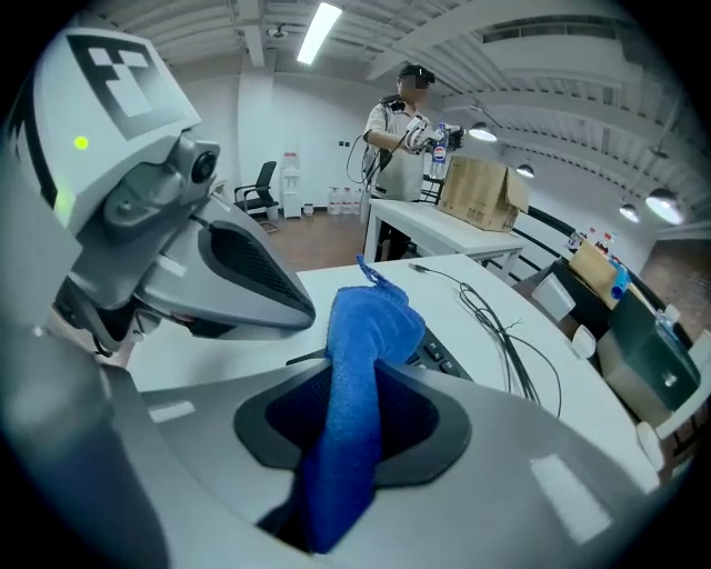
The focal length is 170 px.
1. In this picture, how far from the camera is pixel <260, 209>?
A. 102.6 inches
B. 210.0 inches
A. 102.6 inches
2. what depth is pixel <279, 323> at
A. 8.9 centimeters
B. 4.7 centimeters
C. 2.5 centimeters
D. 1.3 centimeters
A. 8.9 centimeters
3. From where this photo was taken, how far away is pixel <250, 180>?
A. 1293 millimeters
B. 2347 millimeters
B. 2347 millimeters
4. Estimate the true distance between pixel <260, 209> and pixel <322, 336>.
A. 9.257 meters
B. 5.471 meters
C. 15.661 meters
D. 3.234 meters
D. 3.234 meters
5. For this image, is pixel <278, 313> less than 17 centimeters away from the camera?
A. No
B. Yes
B. Yes
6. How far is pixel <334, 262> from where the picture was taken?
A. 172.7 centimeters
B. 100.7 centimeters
A. 172.7 centimeters
